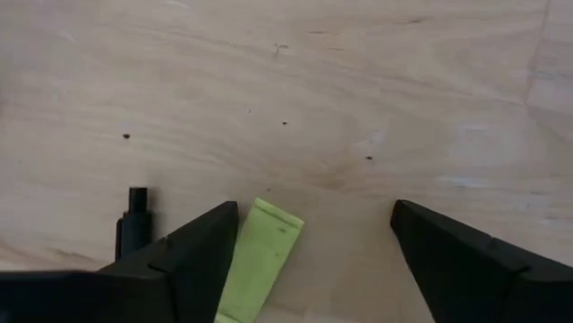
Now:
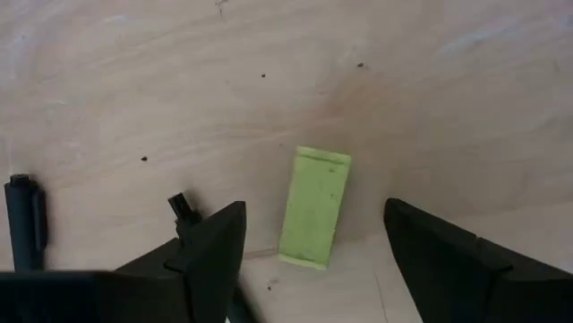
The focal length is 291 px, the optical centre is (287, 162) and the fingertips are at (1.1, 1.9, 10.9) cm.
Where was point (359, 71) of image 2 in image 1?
[366, 162]
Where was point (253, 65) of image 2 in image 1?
[279, 112]
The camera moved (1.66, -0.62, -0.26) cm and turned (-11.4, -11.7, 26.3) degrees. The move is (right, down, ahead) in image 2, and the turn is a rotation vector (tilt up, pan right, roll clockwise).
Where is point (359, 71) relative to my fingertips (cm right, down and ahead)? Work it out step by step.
Same point in image 1: (366, 162)
Lens distortion: small
Corrected for the turn = (366, 162) rotated by (11.4, 11.7, -26.3) degrees = (413, 49)
Shift in x = 413 - 359 = 54 px
Pixels from centre = 413 - 287 = 126 px
Depth = (focal length * move right - pixels from centre * move ahead) / shift = (291 * 1.66 - 126 * (-0.26)) / 54 = (483.06 - (-32.76)) / 54 = 515.82 / 54 = 9.6 cm
Right of the camera = (x - centre x) * depth / focal length = (359 - 287) * 9.6 / 291 = 2.4 cm
Down from the camera = (y - centre y) * depth / focal length = (71 - 162) * 9.6 / 291 = -3.0 cm
Offset = (right, down, depth) - fingertips = (2.4, -3.0, 9.6) - (1.1, 1.9, 10.9) = (1.3, -4.9, -1.3) cm
Between the fingers? no
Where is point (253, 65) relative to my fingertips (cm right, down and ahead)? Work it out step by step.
Same point in image 1: (279, 112)
Lens distortion: small
Corrected for the turn = (279, 112) rotated by (11.4, 11.7, -26.3) degrees = (302, 46)
Shift in x = 302 - 253 = 49 px
Pixels from centre = 302 - 287 = 15 px
Depth = (focal length * move right - pixels from centre * move ahead) / shift = (291 * 1.66 - 15 * (-0.26)) / 49 = (483.06 - (-3.9)) / 49 = 486.96 / 49 = 9.9 cm
Right of the camera = (x - centre x) * depth / focal length = (253 - 287) * 9.9 / 291 = -1.2 cm
Down from the camera = (y - centre y) * depth / focal length = (65 - 162) * 9.9 / 291 = -3.3 cm
Offset = (right, down, depth) - fingertips = (-1.2, -3.3, 9.9) - (1.1, 1.9, 10.9) = (-2.3, -5.2, -1.0) cm
Between the fingers? no
